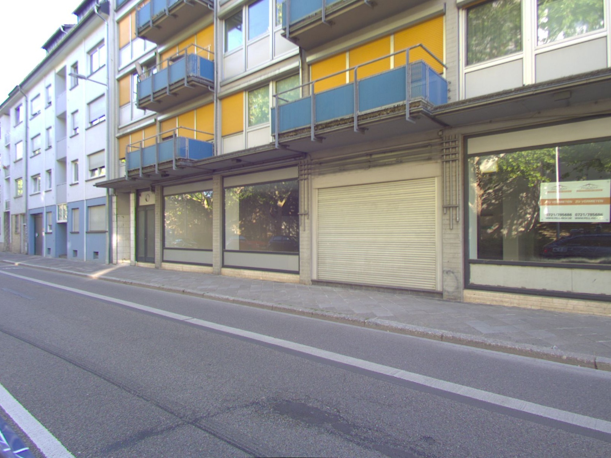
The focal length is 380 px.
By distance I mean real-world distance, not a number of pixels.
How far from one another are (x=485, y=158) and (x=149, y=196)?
13485 millimetres

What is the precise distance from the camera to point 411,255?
8659 mm

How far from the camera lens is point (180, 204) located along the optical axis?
16.3 meters

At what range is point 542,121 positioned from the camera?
715 cm

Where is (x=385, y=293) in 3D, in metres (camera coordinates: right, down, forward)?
(1.89, 1.47, 9.04)

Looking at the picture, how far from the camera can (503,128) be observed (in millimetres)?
7520

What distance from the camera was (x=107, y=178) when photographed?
59.8ft

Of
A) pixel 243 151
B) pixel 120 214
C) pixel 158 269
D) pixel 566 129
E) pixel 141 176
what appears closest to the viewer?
pixel 566 129

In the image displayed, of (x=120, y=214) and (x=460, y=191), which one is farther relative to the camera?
(x=120, y=214)

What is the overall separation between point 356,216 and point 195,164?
577cm

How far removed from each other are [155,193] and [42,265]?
9688 mm

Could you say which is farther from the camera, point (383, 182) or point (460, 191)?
point (383, 182)

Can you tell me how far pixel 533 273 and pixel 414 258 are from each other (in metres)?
2.28

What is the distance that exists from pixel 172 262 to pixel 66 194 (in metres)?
12.3

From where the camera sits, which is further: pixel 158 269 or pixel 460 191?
pixel 158 269

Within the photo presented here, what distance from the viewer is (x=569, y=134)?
270 inches

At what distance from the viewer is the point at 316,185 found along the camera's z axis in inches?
411

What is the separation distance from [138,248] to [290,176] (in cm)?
943

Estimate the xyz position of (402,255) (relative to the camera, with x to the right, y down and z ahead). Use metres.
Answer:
(2.23, 0.61, 8.88)

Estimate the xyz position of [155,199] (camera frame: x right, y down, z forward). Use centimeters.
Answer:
(-626, -119, 1573)

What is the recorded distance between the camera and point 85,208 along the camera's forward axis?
20.7 meters

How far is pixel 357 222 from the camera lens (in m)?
9.61

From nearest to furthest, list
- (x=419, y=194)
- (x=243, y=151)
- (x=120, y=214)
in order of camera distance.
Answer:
(x=419, y=194), (x=243, y=151), (x=120, y=214)
